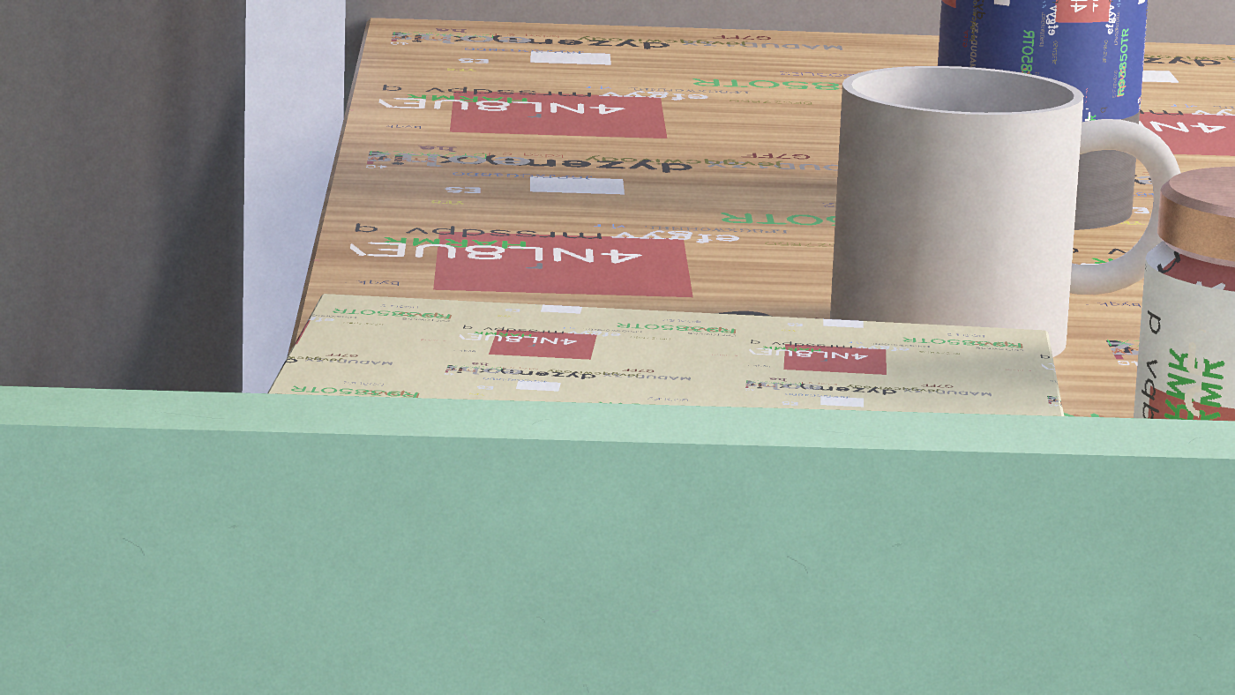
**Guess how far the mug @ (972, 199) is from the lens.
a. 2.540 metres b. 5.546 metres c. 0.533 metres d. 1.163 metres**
d

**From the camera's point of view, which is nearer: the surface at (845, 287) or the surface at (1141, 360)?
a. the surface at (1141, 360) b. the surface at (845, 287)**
a

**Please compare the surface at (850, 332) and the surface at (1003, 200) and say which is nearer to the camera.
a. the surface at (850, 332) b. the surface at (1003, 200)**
a

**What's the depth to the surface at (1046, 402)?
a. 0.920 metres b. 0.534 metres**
a

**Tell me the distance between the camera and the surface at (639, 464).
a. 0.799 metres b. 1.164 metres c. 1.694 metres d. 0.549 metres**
d

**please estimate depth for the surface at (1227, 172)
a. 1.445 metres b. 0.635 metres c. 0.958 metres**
c

